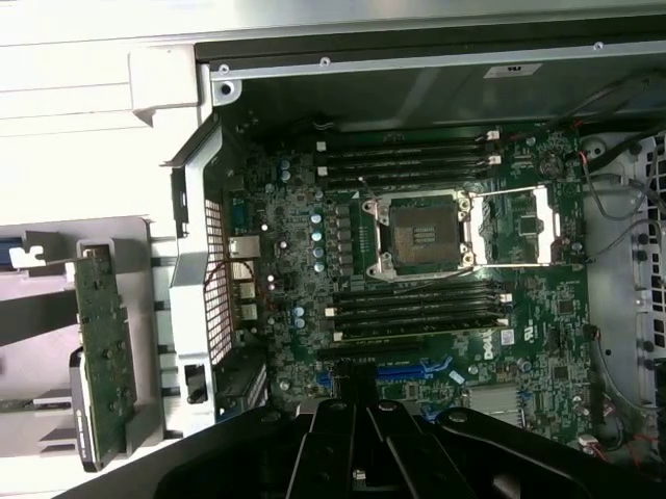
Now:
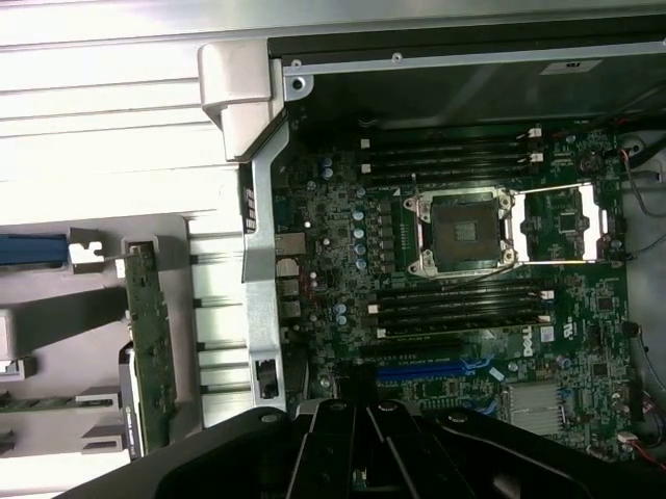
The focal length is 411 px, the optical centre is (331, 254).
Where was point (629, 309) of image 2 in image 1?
[589, 312]
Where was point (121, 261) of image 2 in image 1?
[70, 264]
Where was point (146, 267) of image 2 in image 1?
[100, 270]
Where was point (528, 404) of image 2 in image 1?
[488, 407]
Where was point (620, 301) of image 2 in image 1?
[581, 304]
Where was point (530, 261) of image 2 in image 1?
[488, 264]
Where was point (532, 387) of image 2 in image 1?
[492, 390]
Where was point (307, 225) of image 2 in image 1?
[264, 227]
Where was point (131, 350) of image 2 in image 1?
[82, 354]
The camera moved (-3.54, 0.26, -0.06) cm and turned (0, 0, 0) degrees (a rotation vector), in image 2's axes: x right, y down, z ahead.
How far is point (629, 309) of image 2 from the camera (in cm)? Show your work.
In image 1: (589, 312)
Lens distortion: small
Corrected for the turn = (589, 312) rotated by (0, 0, 0) degrees = (589, 312)
Shift in x = 589 − 629 = -40 px
Pixels from centre = 589 − 331 = 258 px
Depth = (focal length × move right − pixels from centre × move ahead) ÷ shift = (411 × (-3.54) − 258 × (-0.06)) ÷ (-40) = (-1454.94 − (-15.48)) ÷ (-40) = -1439.46 ÷ (-40) = 36.0 cm
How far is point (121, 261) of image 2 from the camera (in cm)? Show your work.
In image 1: (70, 264)
Lens distortion: small
Corrected for the turn = (70, 264) rotated by (0, 0, 0) degrees = (70, 264)
Shift in x = 70 − 121 = -51 px
Pixels from centre = 70 − 331 = -261 px
Depth = (focal length × move right − pixels from centre × move ahead) ÷ shift = (411 × (-3.54) − (-261) × (-0.06)) ÷ (-51) = (-1454.94 − 15.66) ÷ (-51) = -1470.6 ÷ (-51) = 28.8 cm
